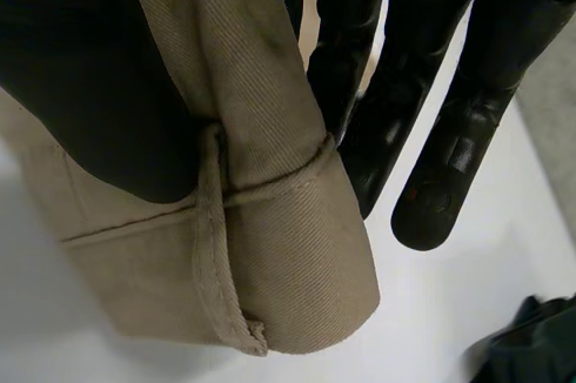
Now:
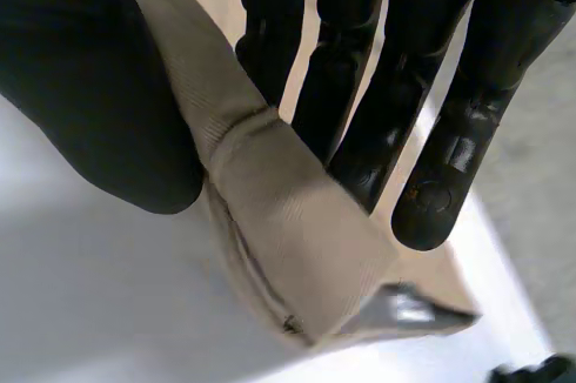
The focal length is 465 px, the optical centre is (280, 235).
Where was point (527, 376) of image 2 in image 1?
[561, 303]
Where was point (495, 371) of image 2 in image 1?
[531, 298]
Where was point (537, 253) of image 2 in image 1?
out of view
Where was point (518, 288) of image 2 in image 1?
[567, 234]
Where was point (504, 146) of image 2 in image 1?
[568, 90]
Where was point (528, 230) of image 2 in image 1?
out of view
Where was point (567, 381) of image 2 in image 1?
out of view
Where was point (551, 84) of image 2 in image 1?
out of view
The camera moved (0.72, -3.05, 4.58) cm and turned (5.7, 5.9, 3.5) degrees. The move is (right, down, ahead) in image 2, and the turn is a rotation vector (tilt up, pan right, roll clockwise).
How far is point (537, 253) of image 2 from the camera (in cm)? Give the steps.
Match in image 1: out of view, so can't triangulate
Estimated depth ≈ 59.8 cm
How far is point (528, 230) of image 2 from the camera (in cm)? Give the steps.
Match in image 1: out of view, so can't triangulate
Estimated depth ≈ 60.1 cm
